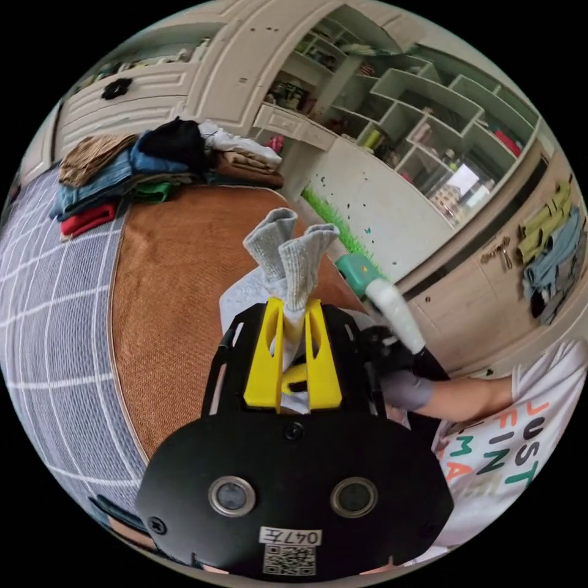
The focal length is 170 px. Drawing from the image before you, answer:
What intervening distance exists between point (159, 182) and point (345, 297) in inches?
46.31

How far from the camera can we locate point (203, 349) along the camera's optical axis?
0.455 meters

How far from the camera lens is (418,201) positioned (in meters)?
1.520

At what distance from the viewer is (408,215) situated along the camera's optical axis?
1681 mm

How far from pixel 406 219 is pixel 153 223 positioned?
239.1cm

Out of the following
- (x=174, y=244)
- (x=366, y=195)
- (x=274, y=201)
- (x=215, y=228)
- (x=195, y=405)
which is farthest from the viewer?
(x=366, y=195)

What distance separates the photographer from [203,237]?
672 mm

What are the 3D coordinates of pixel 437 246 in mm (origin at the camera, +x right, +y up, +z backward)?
(1612, 594, -1503)

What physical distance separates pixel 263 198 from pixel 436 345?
235.3 centimetres

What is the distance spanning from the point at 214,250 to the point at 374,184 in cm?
231.6

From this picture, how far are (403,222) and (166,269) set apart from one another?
2.346 metres

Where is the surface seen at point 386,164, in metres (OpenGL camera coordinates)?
(1.191, 1.767, -1.661)

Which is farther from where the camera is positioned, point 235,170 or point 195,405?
point 235,170

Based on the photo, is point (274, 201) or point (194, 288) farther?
point (274, 201)

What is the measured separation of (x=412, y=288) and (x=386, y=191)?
1376 millimetres

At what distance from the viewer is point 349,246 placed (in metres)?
2.489

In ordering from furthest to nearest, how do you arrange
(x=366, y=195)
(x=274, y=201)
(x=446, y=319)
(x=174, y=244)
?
(x=366, y=195)
(x=446, y=319)
(x=274, y=201)
(x=174, y=244)

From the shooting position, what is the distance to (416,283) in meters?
1.999

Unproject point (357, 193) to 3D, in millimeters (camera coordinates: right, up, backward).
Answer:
(902, 1534, -2149)

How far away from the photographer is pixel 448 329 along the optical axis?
1.481m

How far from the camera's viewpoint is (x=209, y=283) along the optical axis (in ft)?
1.890

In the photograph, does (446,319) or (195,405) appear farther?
(446,319)

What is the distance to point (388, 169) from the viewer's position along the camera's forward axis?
1.672m
